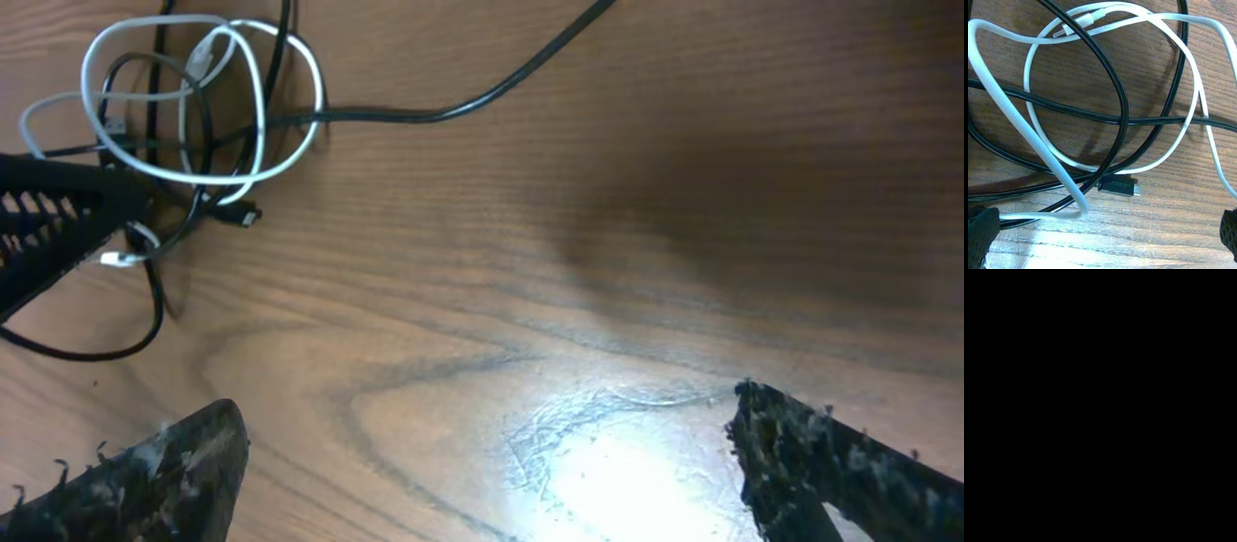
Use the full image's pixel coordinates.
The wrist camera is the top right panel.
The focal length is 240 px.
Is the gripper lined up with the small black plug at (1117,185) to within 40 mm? Yes
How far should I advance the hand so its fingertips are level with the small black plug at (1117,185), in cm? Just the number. 4
